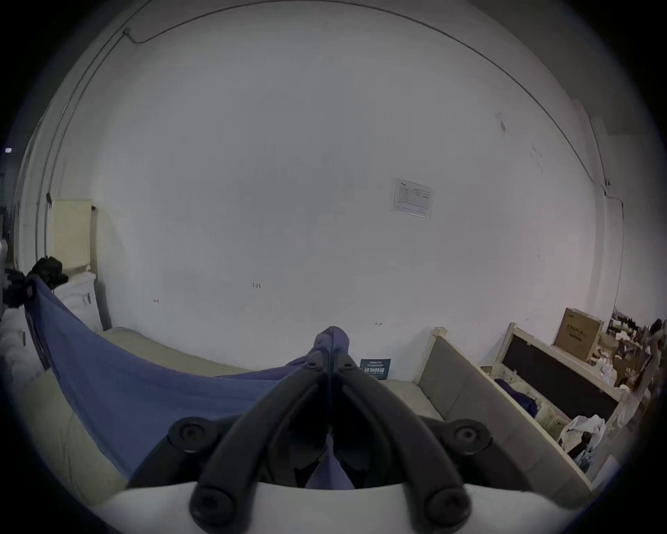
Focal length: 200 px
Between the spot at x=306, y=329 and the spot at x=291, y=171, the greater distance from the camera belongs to the spot at x=306, y=329.
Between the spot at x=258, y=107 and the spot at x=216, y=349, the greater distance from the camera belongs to the spot at x=216, y=349.
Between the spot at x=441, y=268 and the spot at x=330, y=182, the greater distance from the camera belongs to the spot at x=441, y=268.
